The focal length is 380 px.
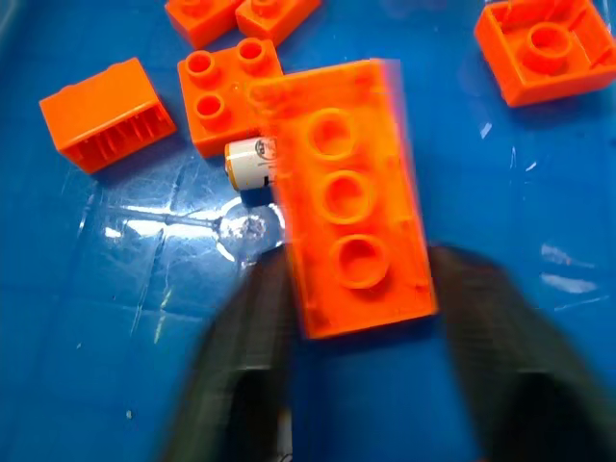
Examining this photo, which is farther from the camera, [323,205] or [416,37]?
[416,37]

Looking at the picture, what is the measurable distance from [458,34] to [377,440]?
0.431 ft

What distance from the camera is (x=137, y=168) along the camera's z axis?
119 millimetres

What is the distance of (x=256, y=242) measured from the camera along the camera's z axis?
4.30 inches

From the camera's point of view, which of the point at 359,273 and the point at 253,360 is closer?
the point at 253,360

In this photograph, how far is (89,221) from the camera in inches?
4.43

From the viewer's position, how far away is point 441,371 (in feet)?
0.304

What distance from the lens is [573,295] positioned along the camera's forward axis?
0.101m

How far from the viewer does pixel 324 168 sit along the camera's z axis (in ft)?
0.307

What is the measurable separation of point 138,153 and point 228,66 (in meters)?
0.040

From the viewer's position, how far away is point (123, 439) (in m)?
0.091

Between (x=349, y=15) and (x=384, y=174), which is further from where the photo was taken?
(x=349, y=15)

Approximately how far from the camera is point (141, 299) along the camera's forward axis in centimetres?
10.5

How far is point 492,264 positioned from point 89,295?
0.105m

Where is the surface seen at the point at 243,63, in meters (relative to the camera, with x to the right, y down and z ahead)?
(-0.018, -0.051, 0.115)

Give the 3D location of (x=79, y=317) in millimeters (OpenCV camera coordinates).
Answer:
(-61, 24, 103)

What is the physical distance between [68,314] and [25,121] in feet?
0.221

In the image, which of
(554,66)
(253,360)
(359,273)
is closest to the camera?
(253,360)

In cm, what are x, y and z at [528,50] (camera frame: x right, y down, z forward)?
(6.7, -5.4, 11.2)

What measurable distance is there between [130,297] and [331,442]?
0.214 feet

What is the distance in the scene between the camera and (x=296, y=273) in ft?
0.301

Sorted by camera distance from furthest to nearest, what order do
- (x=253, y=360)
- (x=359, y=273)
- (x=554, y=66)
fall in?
(x=554, y=66), (x=359, y=273), (x=253, y=360)
